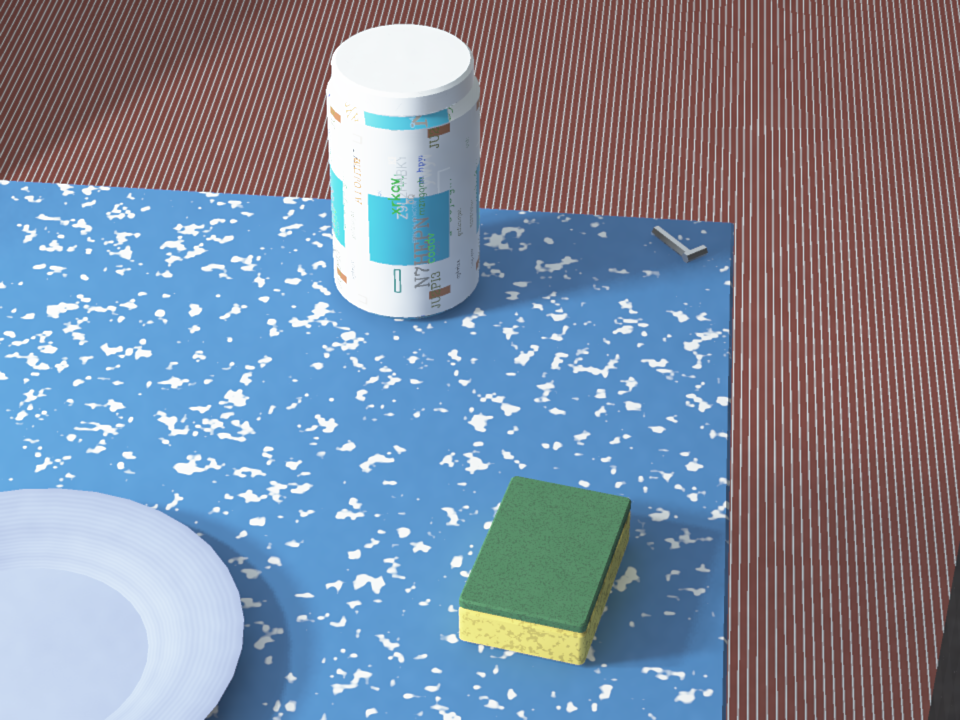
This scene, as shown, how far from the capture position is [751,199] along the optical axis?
290.6cm

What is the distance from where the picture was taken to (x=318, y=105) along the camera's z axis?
10.114 ft

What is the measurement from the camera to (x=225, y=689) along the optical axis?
1.07m

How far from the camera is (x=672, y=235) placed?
1.37m

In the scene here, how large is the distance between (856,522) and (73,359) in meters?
1.32

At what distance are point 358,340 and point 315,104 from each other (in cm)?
183.5

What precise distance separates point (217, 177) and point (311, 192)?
0.13 meters

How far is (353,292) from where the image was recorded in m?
1.30

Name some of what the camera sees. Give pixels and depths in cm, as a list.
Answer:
- sponge (545,570): 109.6 cm

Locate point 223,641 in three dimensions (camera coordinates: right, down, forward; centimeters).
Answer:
(-12.1, 13.3, 107.6)

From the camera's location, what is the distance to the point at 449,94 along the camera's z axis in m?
1.22

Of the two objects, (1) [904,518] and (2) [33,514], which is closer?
(2) [33,514]

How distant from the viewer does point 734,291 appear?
2748 millimetres

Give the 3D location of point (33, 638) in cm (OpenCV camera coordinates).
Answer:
(-21.4, 13.3, 109.2)

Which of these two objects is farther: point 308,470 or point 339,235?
point 339,235

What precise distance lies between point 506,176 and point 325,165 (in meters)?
0.24

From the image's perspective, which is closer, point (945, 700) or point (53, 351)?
point (53, 351)

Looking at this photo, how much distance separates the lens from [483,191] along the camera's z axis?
2918 mm
